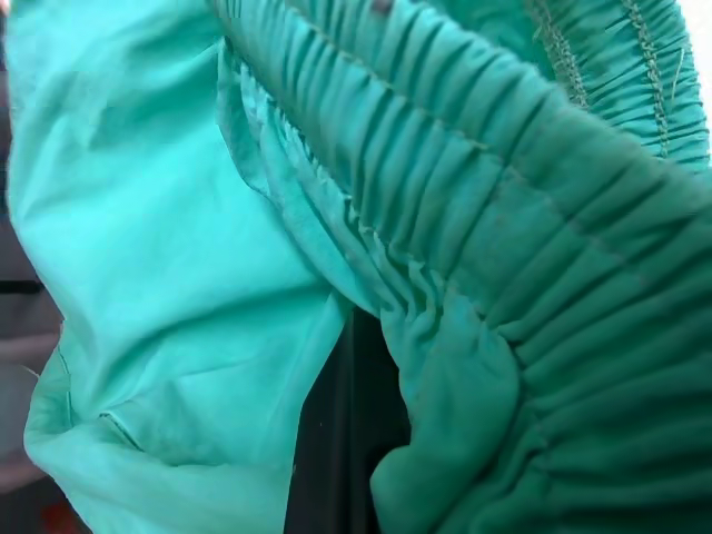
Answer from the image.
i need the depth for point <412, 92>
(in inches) Roughly 2.5 in.
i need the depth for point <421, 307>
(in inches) Roughly 2.7 in.
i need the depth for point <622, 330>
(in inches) Roughly 2.5 in.
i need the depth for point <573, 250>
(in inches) Roughly 2.7 in.
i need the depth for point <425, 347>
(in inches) Roughly 2.7 in.
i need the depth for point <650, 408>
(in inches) Roughly 2.4 in.
